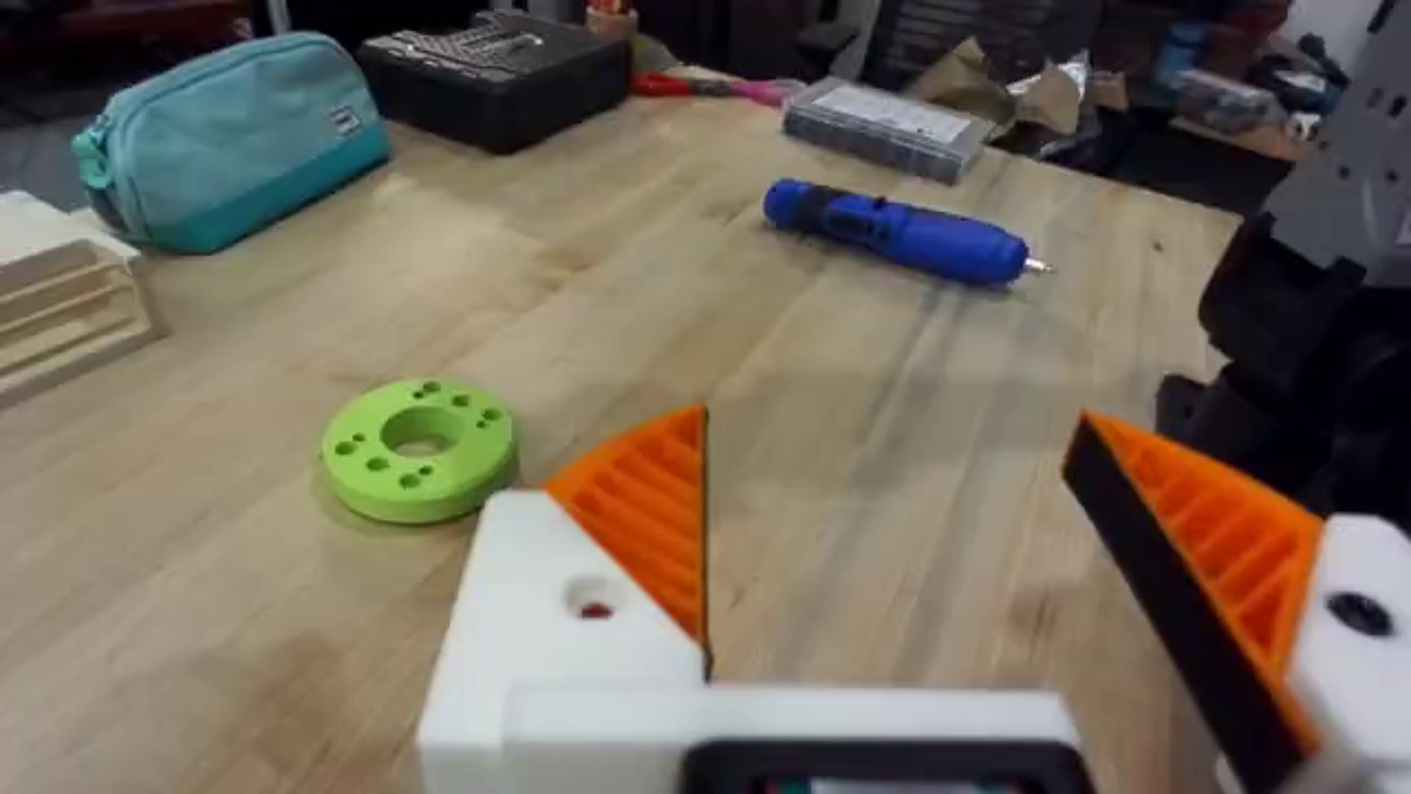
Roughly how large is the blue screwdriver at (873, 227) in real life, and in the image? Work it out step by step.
Real size ≈ 23.4 cm
Opposite edges: (764, 203), (1049, 268)
Size in pixels = √((1049 − 764)² + (268 − 203)²) = 292 px
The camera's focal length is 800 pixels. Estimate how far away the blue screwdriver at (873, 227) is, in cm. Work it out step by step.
Depth = focal length × real size ÷ size in pixels = 800 × 23.4 ÷ 292 = 64.1 cm
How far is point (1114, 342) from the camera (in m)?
0.58
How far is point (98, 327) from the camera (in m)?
0.43
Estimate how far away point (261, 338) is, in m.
0.46
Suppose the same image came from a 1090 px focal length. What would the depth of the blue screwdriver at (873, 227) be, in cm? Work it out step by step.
Depth = focal length × real size ÷ size in pixels = 1090 × 23.4 ÷ 292 = 87.3 cm
